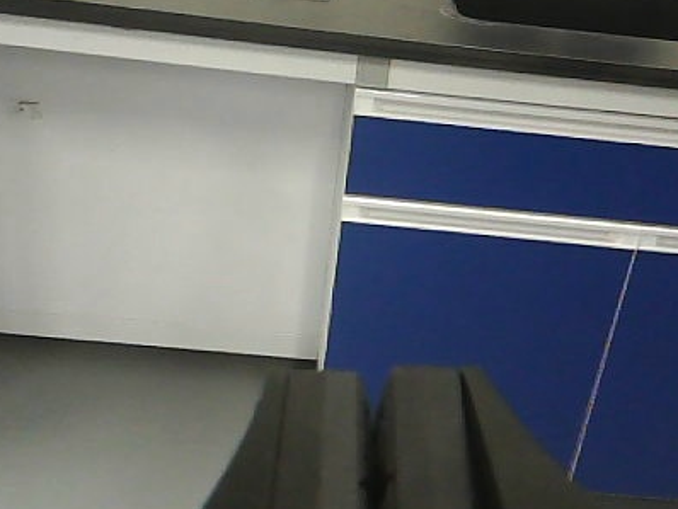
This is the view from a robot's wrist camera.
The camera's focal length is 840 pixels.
Question: Camera distance of the point at column 523, row 467? (in m)
Answer: 0.091

Question: I'd like the distance from the camera to the point at column 518, row 268. (in m)
Answer: 1.117

Question: Distance of the point at column 259, row 108 from the lens? (in m)
Answer: 1.385

Question: What distance separates the point at column 523, row 467 from the point at column 561, row 501? (in m)
Answer: 0.007

